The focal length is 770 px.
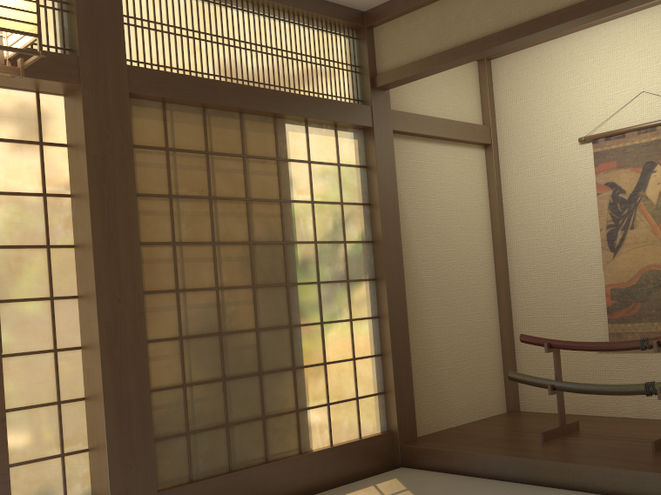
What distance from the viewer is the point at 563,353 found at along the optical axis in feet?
18.7

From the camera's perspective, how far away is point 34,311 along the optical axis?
142 inches

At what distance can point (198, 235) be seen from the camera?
4177mm

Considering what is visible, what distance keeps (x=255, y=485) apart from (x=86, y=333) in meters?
1.28

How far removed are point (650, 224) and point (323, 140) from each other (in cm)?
228

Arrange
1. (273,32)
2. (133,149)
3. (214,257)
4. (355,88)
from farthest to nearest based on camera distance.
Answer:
(355,88)
(273,32)
(214,257)
(133,149)

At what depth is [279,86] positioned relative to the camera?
15.4ft

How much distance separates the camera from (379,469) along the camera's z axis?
16.0ft

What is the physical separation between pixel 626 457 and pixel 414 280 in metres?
1.81

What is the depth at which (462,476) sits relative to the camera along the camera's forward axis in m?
4.56

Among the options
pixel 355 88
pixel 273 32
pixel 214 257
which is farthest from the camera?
pixel 355 88

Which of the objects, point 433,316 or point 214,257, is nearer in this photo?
point 214,257

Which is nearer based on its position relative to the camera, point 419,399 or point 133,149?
point 133,149

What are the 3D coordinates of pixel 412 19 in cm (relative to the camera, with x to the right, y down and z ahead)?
(52, -144, 497)

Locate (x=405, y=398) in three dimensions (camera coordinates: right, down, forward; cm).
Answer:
(49, 99, 506)

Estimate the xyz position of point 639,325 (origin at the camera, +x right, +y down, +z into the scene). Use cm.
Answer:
(211, 54, 528)

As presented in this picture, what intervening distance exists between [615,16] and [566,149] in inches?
37.3

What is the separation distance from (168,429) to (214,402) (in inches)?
12.3

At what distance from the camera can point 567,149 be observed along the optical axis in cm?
568

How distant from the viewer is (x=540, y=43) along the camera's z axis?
584 centimetres

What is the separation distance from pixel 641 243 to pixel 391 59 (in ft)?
6.88

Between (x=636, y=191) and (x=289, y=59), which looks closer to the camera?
(x=289, y=59)

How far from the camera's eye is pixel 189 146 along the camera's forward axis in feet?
13.8
